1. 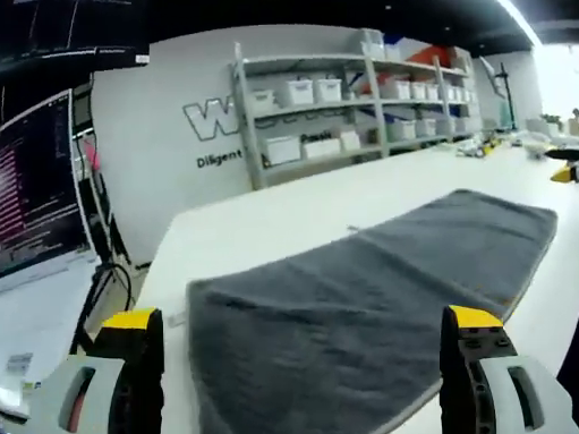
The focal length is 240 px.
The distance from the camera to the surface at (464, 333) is 0.069 meters.
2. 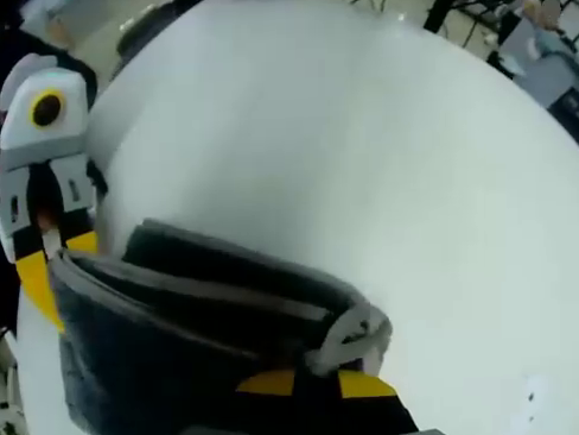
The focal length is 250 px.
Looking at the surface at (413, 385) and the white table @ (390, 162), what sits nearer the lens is the surface at (413, 385).
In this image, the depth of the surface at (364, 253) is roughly 0.172 meters.
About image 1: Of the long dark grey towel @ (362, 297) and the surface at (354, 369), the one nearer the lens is the surface at (354, 369).
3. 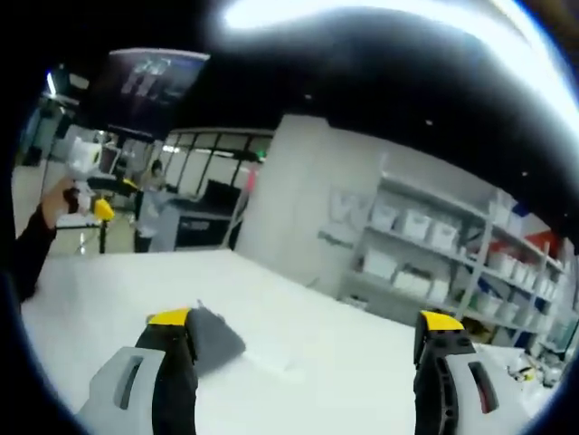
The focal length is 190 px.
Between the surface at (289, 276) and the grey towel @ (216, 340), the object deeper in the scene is the surface at (289, 276).
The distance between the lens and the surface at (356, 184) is 2.636 meters.
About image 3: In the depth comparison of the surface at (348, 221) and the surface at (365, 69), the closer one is the surface at (365, 69).
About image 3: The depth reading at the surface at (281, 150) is 2.860 meters.
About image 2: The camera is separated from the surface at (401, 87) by 0.230 meters.
